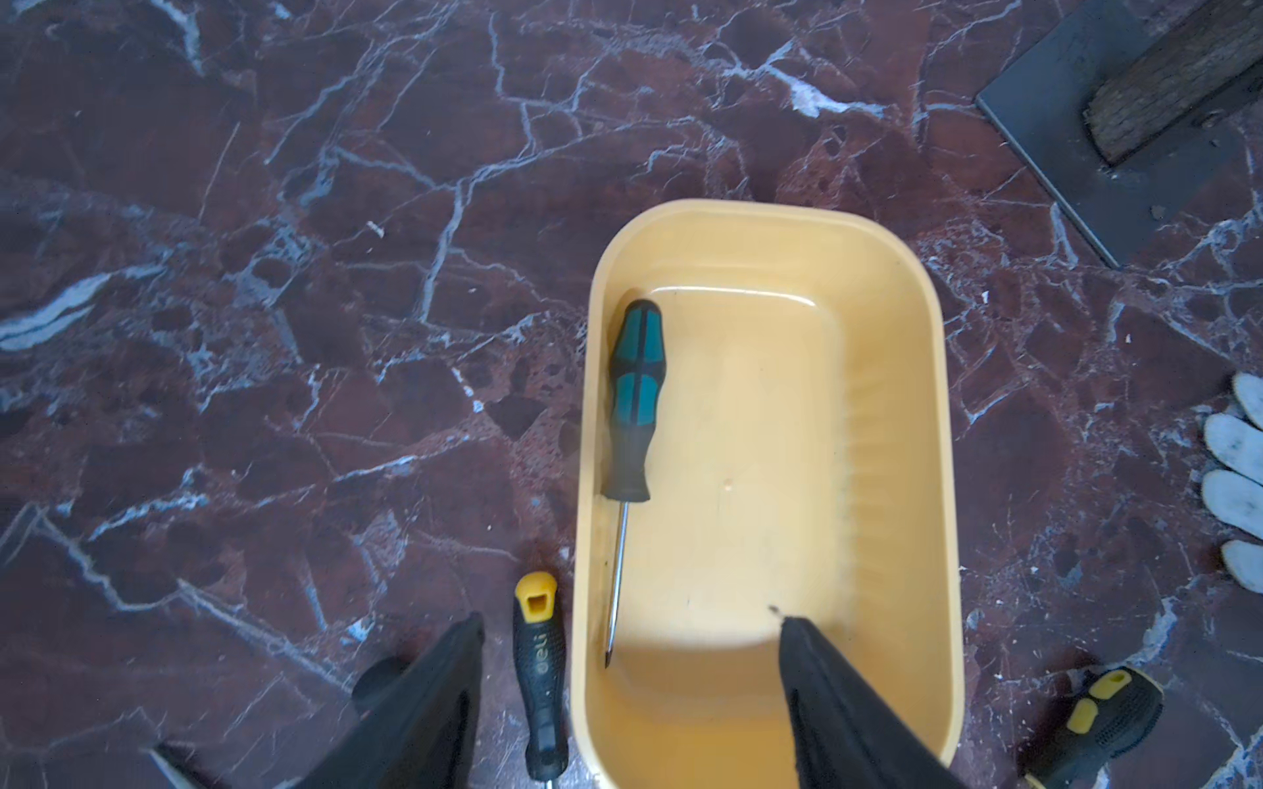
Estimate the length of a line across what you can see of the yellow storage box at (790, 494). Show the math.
Actual size ≈ 16.4 cm
Edge pixels: (578, 494), (954, 494)
Size in the image = 954 - 578 = 376 px
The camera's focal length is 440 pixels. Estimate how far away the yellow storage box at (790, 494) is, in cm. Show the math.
Distance from the camera = focal length * actual size / size in the image = 440 * 16.4 / 376 = 19.2 cm
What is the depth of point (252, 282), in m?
0.244
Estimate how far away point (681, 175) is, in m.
0.276
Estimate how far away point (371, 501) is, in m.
0.235
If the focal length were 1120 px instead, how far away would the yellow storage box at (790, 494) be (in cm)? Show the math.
Distance from the camera = focal length * actual size / size in the image = 1120 * 16.4 / 376 = 48.9 cm
